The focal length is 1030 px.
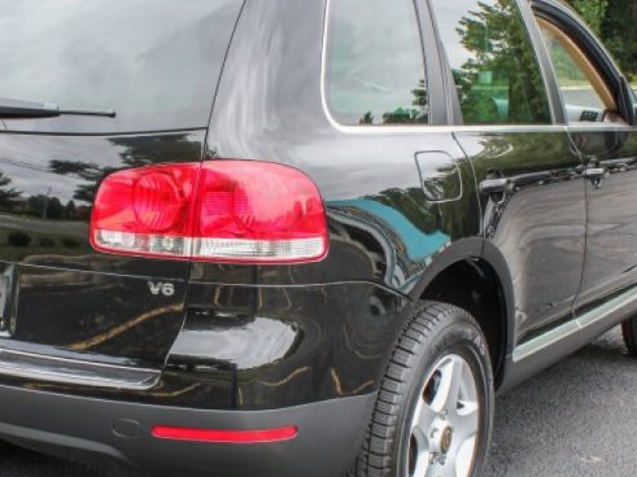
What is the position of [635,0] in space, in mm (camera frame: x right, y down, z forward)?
(13442, -10131, 45242)

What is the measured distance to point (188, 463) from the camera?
2.54 m

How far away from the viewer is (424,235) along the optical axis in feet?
9.56

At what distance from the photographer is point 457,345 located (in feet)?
10.2

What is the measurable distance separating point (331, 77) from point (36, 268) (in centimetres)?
94

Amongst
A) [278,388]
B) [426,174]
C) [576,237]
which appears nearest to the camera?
[278,388]

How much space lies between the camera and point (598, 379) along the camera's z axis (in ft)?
16.7

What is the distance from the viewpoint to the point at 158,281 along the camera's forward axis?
2517mm

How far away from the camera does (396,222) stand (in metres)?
2.81

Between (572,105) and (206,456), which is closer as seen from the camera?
(206,456)

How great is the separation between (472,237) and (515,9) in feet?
3.87

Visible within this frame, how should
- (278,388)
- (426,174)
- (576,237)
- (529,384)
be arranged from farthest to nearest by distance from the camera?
(529,384), (576,237), (426,174), (278,388)

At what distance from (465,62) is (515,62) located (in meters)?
0.41

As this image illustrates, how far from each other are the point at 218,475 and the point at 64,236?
719 millimetres

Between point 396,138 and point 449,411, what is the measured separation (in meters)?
0.86

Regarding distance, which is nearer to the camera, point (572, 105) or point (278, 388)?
point (278, 388)

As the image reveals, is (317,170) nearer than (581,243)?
Yes

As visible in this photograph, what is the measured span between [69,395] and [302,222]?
727 millimetres

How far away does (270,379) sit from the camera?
8.20ft

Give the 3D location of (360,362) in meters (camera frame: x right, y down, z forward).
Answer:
(0.11, 0.32, 2.68)

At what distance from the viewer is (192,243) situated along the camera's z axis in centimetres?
249

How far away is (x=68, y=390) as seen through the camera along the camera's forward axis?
2.54 metres

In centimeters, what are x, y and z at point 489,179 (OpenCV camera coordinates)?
(54, -19, 331)
